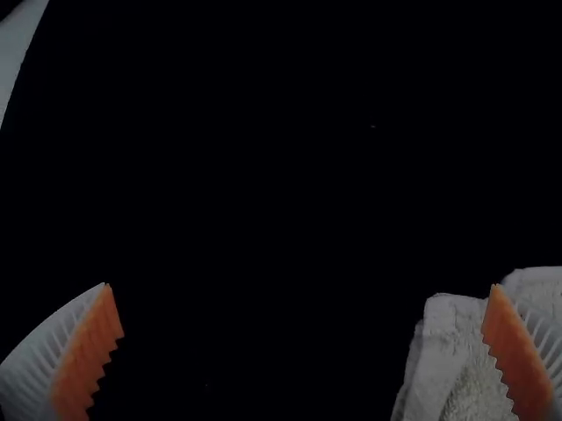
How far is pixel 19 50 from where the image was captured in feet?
1.55

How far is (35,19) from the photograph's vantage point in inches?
19.98

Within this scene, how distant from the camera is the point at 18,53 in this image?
18.51 inches

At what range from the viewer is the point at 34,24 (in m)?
0.50

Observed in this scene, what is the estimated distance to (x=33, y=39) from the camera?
44.4 cm
